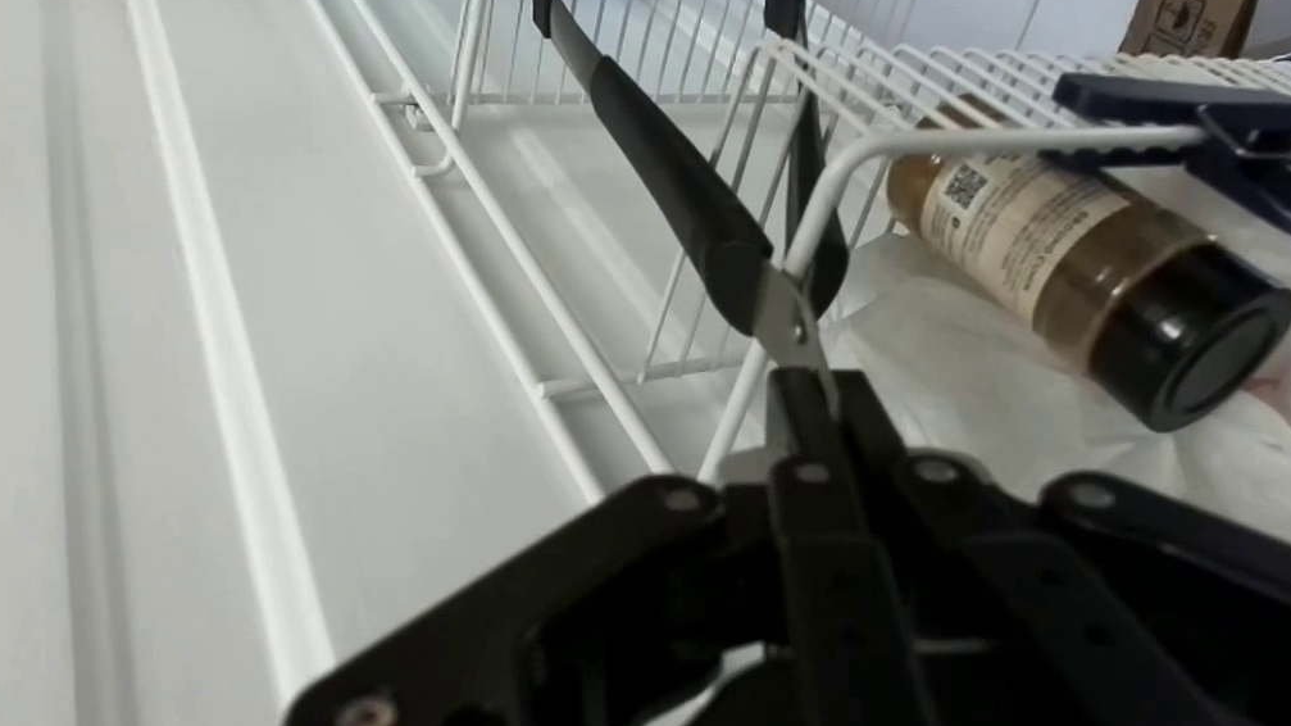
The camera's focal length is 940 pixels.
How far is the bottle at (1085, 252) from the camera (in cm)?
22.9
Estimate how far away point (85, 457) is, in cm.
23.5
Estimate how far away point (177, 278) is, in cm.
29.7
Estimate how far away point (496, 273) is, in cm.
32.8
